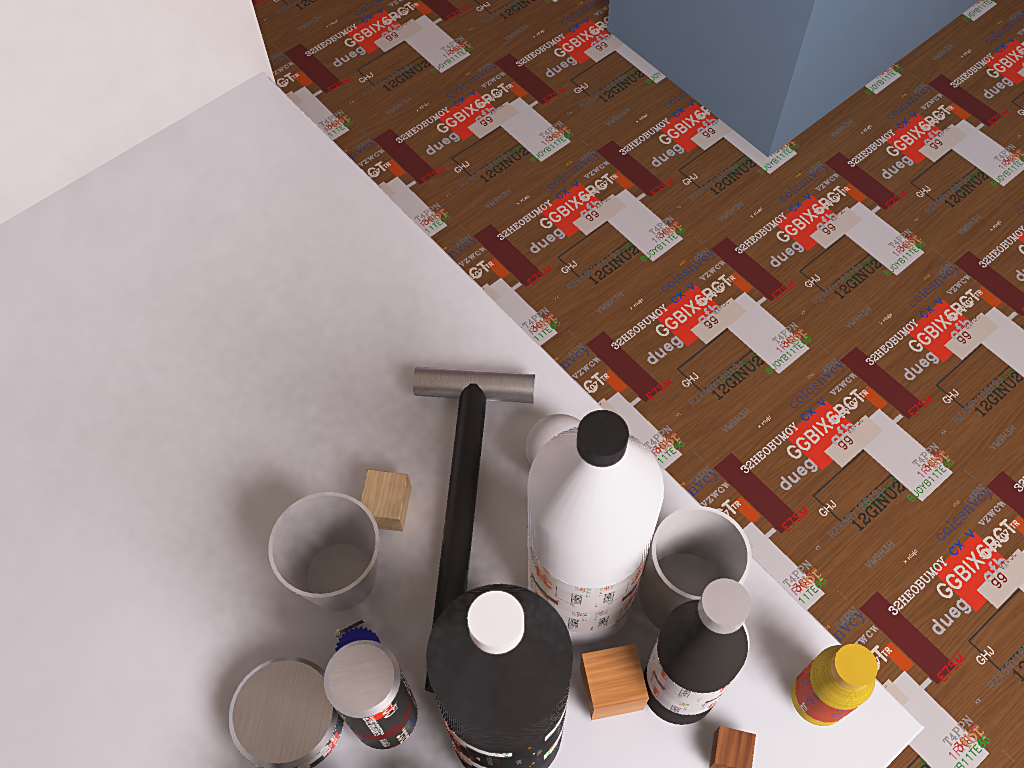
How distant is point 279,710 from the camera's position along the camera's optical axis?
80.7cm

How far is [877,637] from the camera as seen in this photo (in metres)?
1.606

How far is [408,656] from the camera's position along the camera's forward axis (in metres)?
0.860

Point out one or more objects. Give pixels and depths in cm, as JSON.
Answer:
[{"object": "block", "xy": [613, 681], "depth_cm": 80.6}]

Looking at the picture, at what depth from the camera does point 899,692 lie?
61.65 inches

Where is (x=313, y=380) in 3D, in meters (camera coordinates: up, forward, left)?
(0.003, 0.985, 0.186)

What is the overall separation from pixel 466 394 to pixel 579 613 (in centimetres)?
24.9

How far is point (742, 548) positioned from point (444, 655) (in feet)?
0.967

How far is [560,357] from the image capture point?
1849 mm

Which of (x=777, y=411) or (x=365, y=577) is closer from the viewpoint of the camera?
(x=365, y=577)

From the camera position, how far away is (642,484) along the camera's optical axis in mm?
649

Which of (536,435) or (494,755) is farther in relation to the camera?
(536,435)

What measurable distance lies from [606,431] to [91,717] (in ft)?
1.685

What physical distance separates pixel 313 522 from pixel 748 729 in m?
0.387

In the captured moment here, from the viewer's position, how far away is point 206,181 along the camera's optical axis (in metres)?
1.100

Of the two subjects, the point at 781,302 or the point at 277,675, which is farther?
the point at 781,302

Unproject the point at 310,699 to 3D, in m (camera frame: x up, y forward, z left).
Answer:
(-0.244, 0.811, 0.156)

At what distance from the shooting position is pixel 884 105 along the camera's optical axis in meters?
2.117
